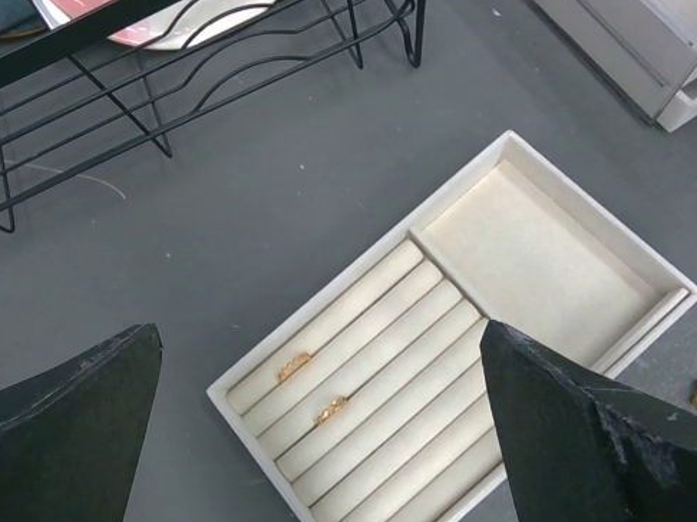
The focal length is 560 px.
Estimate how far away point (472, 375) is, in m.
0.298
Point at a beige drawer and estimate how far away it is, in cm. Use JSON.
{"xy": [658, 7], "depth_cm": 28.1}
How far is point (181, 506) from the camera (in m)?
0.319
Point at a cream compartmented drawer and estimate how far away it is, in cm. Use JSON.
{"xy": [356, 405], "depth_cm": 30.4}
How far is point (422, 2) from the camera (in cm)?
31.0
